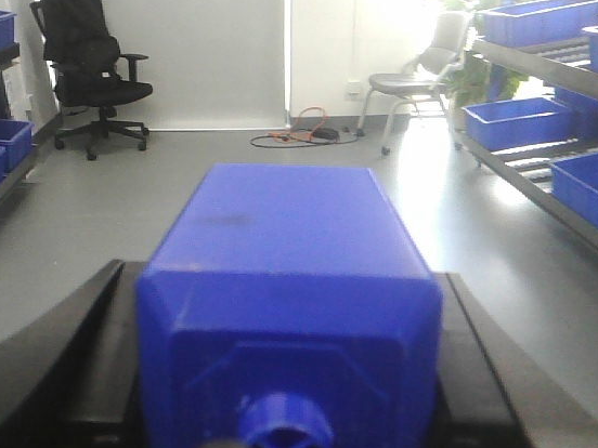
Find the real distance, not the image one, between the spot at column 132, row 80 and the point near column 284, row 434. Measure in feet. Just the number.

10.9

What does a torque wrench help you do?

It helps you tighten a bolt or nut to a specific torque.

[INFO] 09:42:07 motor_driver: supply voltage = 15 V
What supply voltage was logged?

The logged supply voltage was 15 V.

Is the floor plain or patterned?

Plain, smooth grey

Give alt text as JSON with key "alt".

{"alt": "A blue object close to the camera in a room with chairs and shelves of blue bins"}

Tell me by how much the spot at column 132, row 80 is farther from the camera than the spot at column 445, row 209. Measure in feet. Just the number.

1.6

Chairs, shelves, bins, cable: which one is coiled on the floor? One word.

Cable

